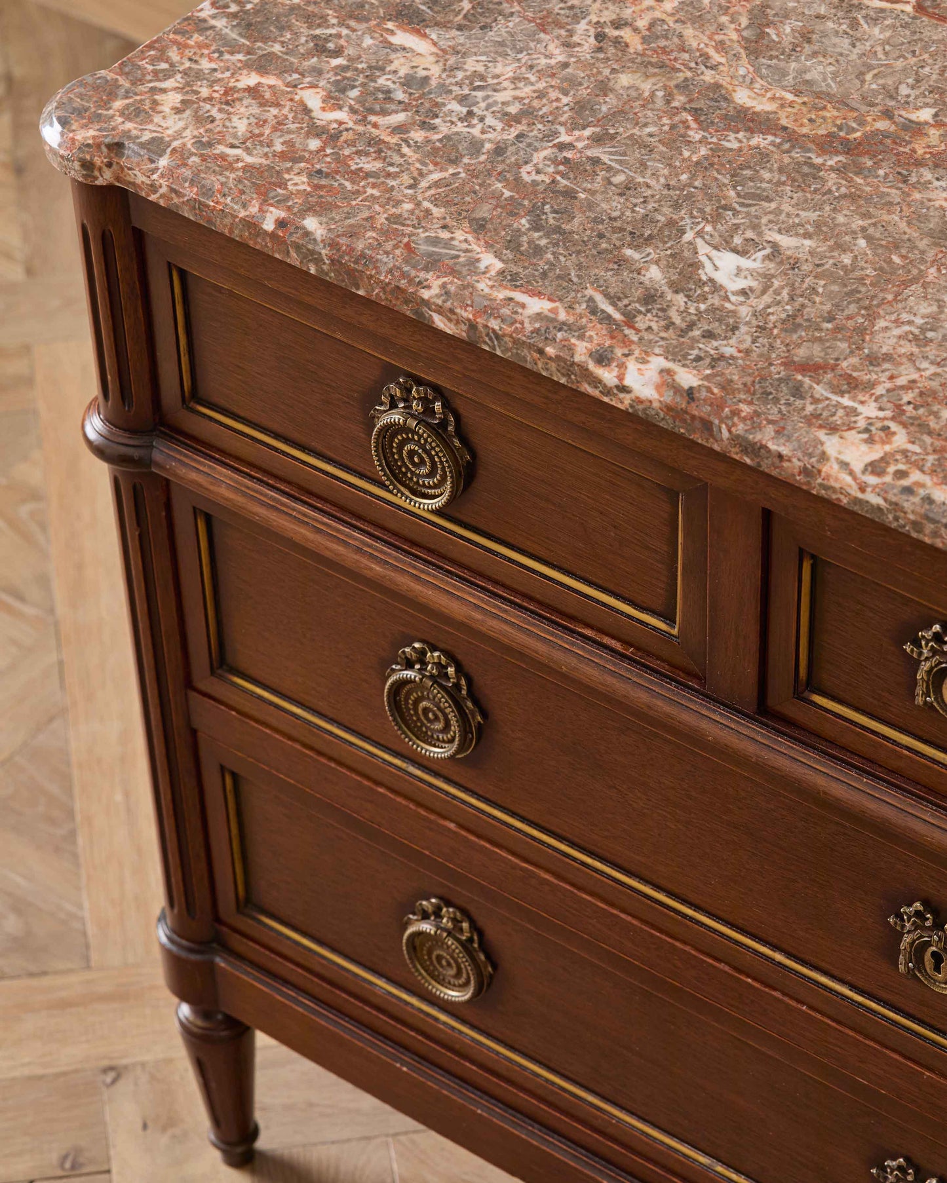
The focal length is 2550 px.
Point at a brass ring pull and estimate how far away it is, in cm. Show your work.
Position in the image: (418, 446)
Edges: (396, 381), (440, 509)
Size in the image = √((440 - 396)² + (509 - 381)²) = 135 px
Physical size ≈ 8.0 cm
Depth = focal length × physical size / size in the image = 2550 × 8.0 / 135 = 151.1 cm
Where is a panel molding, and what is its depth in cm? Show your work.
Position in the image: (399, 504)
Edges: (179, 365), (679, 628)
Size in the image = √((679 - 179)² + (628 - 365)²) = 565 px
Physical size ≈ 34.7 cm
Depth = focal length × physical size / size in the image = 2550 × 34.7 / 565 = 156.6 cm
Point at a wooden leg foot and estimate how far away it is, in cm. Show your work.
Position in the image: (223, 1078)
Edges: (206, 1011), (244, 1165)
Size in the image = √((244 - 206)² + (1165 - 1011)²) = 159 px
Physical size ≈ 12.9 cm
Depth = focal length × physical size / size in the image = 2550 × 12.9 / 159 = 206.9 cm
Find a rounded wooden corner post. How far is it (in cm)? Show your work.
Position in the image: (158, 658)
Edges: (101, 189), (229, 1162)
Size in the image = √((229 - 101)² + (1162 - 189)²) = 981 px
Physical size ≈ 67.3 cm
Depth = focal length × physical size / size in the image = 2550 × 67.3 / 981 = 174.9 cm
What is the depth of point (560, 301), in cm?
140.1
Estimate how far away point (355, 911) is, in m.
1.827
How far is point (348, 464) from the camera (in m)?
1.569
